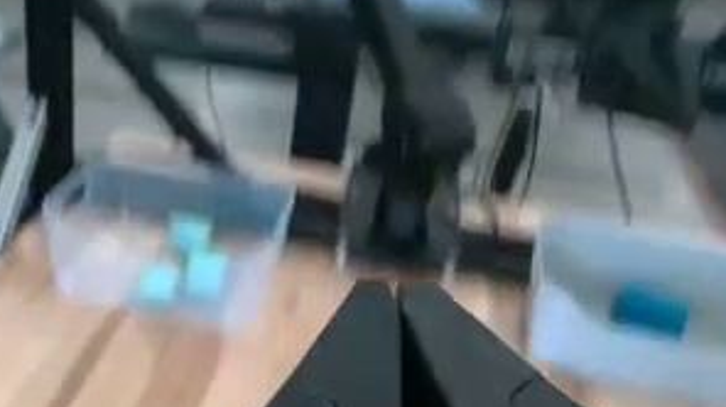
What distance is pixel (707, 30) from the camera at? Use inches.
20.4 in

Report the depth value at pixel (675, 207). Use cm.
303.1 cm

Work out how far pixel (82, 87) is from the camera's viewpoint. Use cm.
78.4 cm

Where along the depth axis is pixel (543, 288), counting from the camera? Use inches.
26.3 in

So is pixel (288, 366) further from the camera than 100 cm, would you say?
no

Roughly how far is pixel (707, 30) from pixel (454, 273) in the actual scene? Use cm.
35.7 cm

